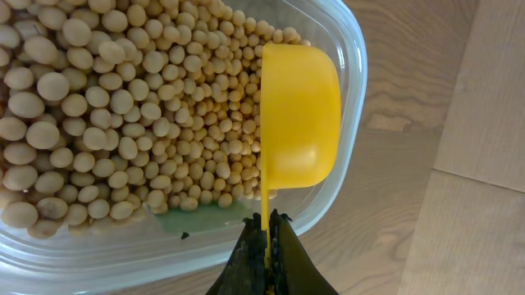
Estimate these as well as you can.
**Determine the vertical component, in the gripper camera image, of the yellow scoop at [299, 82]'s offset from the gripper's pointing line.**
Jog 5.3 centimeters up.

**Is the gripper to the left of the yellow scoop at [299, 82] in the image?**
yes

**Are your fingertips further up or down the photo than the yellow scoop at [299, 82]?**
The fingertips are further down in the photo.

